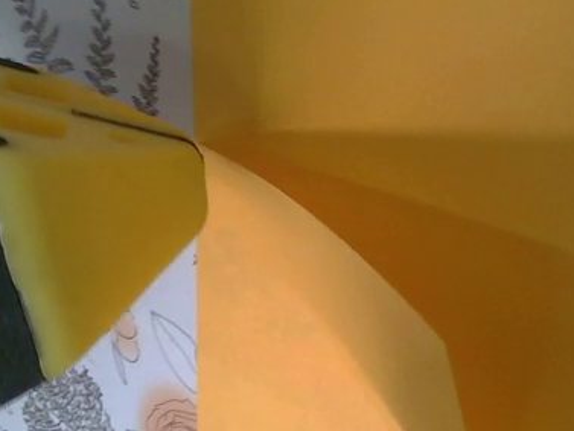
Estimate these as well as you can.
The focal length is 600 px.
more distant: the surface at (334, 274) or the surface at (116, 194): surface at (334, 274)
more distant: the surface at (413, 25) or the surface at (58, 288): surface at (413, 25)
more distant: the surface at (140, 221) or the surface at (379, 195): surface at (379, 195)
viewer distance to the surface at (61, 253) (centimeters): 7.9
Distance (the surface at (116, 194), the surface at (379, 195)) (centimeters): 4.9
the surface at (334, 274)–the surface at (58, 288) distance (centimeters): 5.8
measured distance the surface at (140, 221) to the surface at (413, 25) (centimeters): 5.6
